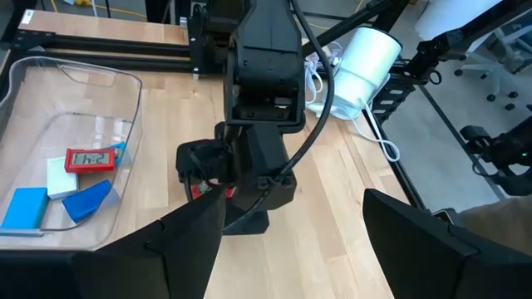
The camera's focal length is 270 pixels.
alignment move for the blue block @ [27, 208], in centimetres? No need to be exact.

33 left; 14 down

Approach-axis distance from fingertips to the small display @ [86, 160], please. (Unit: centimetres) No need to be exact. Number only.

28

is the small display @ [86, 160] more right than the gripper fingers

no

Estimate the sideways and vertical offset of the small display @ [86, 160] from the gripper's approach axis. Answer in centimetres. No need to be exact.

29 left; 9 down

